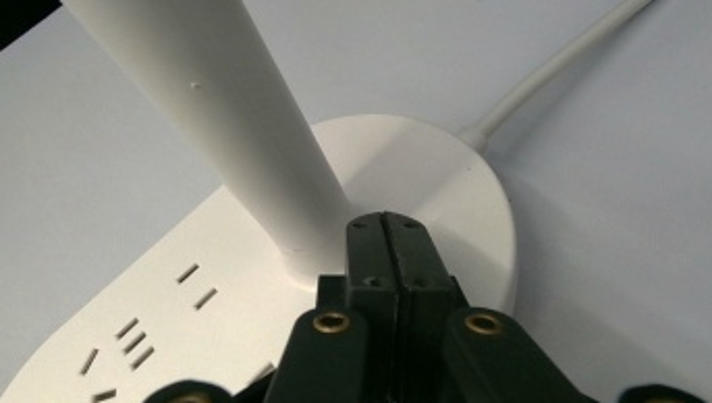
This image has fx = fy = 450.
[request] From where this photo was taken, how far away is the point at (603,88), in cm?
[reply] I'd estimate 16.8 centimetres.
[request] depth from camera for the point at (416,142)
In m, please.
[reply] Roughly 0.139 metres from the viewpoint.
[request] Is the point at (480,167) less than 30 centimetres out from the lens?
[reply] yep
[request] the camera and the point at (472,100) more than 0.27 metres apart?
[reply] nope
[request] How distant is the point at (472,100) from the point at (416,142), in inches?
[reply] approx 2.2 inches
